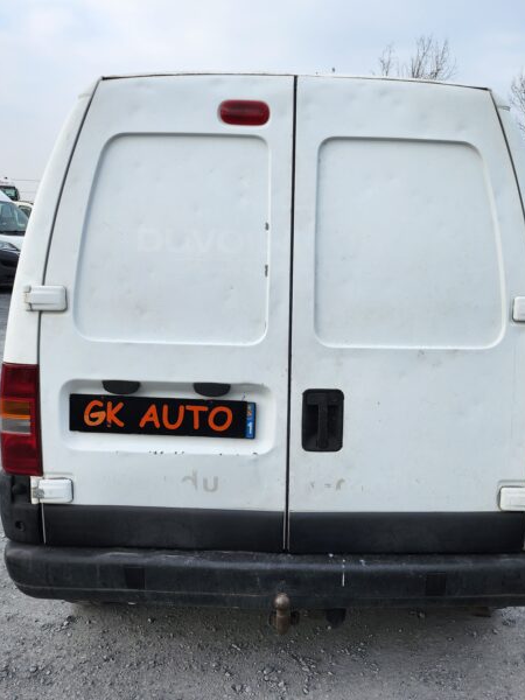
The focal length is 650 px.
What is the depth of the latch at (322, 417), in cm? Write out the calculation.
Edges: (322, 389), (321, 452)
Actual size ≈ 18.6 cm
Size in pixels = √((322 − 321)² + (452 − 389)²) = 63 px
Depth = focal length × actual size / size in pixels = 650 × 18.6 / 63 = 191.9 cm
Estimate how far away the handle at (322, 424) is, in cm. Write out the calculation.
Edges: (322, 389), (321, 452)
Actual size ≈ 18.6 cm
Size in pixels = √((322 − 321)² + (452 − 389)²) = 63 px
Depth = focal length × actual size / size in pixels = 650 × 18.6 / 63 = 191.9 cm
